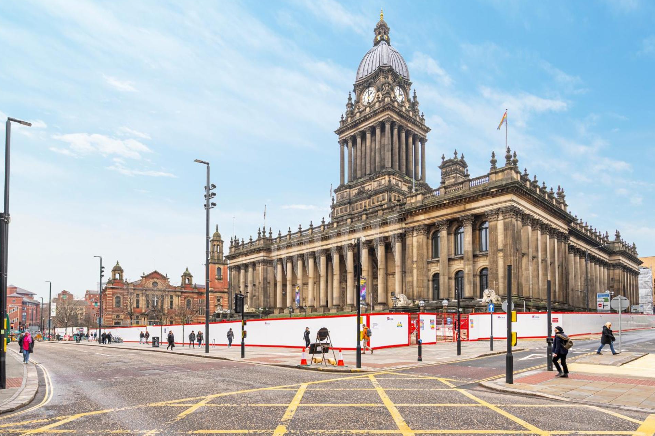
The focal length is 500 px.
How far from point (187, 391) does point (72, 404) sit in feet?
9.70

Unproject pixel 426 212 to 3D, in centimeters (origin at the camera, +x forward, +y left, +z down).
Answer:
(5644, -1127, -64)

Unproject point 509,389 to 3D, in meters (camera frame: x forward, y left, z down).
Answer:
(14.13, -5.16, 4.87)

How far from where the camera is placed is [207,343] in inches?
1295

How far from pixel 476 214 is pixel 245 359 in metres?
33.4

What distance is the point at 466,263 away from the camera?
50.8m

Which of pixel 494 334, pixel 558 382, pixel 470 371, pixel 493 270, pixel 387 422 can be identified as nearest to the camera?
pixel 387 422

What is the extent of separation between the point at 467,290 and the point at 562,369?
107 ft

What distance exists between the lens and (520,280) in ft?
156

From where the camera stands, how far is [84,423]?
32.5 feet

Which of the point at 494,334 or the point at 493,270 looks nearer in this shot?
the point at 494,334

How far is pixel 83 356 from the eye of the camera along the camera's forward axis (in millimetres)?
31663

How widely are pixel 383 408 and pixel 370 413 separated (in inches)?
28.7

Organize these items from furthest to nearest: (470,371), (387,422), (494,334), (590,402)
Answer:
(494,334), (470,371), (590,402), (387,422)

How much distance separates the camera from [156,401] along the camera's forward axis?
12.5 m

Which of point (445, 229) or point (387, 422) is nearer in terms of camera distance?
point (387, 422)

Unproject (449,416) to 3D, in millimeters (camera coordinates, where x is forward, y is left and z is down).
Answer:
(10349, -2537, 4131)

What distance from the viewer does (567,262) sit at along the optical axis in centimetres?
6310

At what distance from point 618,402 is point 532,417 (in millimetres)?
3346

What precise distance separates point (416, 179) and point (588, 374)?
210ft

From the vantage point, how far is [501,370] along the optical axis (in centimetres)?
1927

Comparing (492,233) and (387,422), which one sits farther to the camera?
(492,233)

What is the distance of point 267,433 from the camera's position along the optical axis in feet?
28.8
